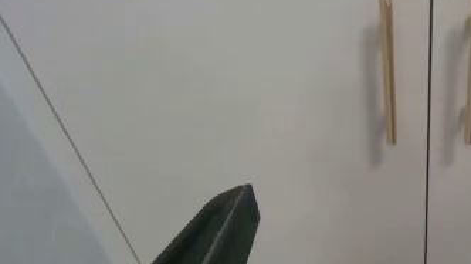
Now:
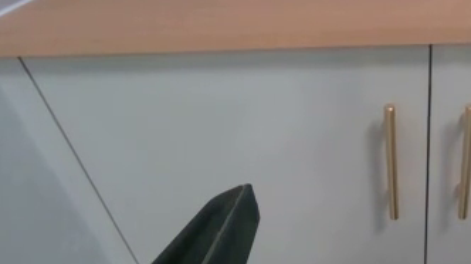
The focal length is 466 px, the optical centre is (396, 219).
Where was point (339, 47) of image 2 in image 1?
out of view
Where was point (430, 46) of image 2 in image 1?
out of view
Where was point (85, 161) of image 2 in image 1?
[44, 77]
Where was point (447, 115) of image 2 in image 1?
[451, 18]
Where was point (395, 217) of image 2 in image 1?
[393, 143]
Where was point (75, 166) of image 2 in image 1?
[33, 85]
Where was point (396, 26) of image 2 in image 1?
out of view
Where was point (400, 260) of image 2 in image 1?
[399, 202]
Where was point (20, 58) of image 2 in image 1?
out of view
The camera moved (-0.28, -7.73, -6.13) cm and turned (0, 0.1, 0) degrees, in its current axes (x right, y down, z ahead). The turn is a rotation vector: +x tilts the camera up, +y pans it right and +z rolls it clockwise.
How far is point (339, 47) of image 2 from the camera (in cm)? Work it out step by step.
Same point in image 1: out of view, so can't triangulate
Depth by eye: about 42.9 cm
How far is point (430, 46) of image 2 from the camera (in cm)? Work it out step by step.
Same point in image 1: out of view, so can't triangulate
Depth by eye: about 42.8 cm
